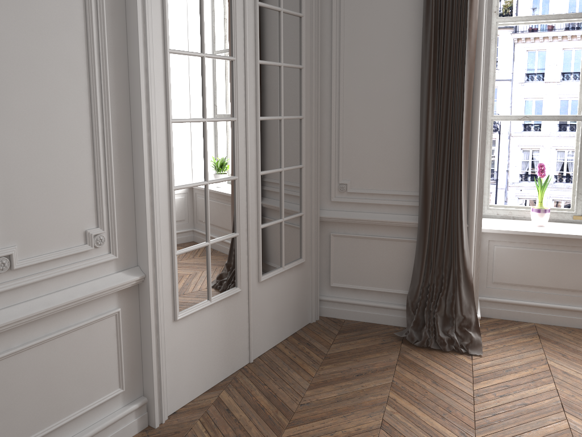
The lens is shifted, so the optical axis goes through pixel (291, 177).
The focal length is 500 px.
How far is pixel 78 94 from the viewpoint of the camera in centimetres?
209

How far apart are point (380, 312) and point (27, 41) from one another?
285 cm

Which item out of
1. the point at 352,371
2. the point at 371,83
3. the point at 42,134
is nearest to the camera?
the point at 42,134

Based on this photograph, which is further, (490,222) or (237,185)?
(490,222)

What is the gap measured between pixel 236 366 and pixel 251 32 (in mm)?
1977

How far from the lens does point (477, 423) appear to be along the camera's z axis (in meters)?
2.51

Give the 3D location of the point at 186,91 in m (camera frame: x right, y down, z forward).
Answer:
(-0.52, -0.43, 2.52)

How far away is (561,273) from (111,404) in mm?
3064

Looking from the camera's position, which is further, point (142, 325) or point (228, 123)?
point (228, 123)

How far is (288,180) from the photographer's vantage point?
3336 mm

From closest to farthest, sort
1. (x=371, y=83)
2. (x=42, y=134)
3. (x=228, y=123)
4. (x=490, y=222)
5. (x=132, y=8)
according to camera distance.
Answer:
(x=42, y=134) < (x=132, y=8) < (x=228, y=123) < (x=371, y=83) < (x=490, y=222)

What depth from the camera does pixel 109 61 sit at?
220 cm

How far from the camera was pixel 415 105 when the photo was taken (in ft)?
11.3

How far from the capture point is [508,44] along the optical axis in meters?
6.38

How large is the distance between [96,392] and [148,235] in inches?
28.7

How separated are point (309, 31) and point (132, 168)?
167cm

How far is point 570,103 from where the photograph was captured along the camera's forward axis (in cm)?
625

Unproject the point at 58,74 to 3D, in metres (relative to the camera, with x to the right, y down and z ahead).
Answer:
(-0.93, -0.41, 2.01)

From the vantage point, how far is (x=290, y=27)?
10.6ft

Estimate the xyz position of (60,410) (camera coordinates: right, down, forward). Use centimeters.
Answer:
(-97, 98, 212)

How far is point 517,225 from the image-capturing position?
3.77 metres

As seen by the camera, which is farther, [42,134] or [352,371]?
[352,371]

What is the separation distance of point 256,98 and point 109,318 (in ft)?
4.76
